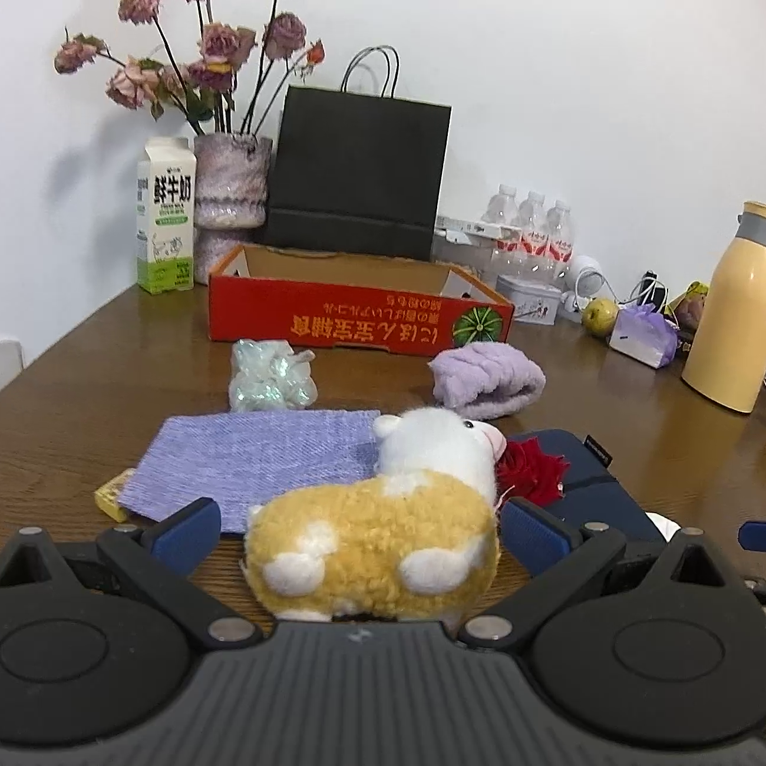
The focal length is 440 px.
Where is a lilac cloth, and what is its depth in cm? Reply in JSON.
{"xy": [486, 381], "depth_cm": 32.7}
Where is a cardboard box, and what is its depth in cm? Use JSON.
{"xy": [303, 299], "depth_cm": 42.5}
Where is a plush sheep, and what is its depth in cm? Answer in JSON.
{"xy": [404, 544], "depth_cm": 14.4}
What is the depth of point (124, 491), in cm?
19.8
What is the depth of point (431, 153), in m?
0.584
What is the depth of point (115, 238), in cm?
68.3
